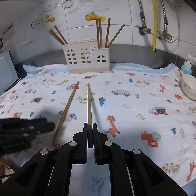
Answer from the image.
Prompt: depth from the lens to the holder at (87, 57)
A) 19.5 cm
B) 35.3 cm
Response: B

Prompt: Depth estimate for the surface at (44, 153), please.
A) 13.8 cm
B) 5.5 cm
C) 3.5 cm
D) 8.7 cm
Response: B

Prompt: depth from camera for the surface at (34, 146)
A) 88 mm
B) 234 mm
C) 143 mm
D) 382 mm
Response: C

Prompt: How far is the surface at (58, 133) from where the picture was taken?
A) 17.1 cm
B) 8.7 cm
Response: A

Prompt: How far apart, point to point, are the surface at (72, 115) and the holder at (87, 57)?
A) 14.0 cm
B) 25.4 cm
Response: B

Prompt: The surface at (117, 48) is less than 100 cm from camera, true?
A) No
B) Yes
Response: B

